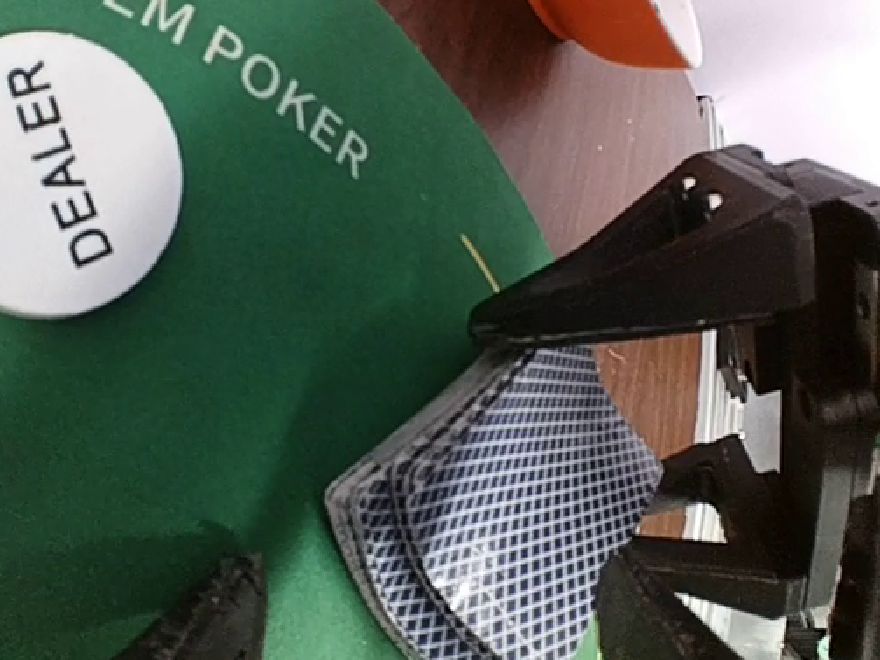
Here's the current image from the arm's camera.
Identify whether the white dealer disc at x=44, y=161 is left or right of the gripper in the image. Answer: Hmm, left.
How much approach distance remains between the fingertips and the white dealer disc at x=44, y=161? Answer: That'd be 1.4cm.
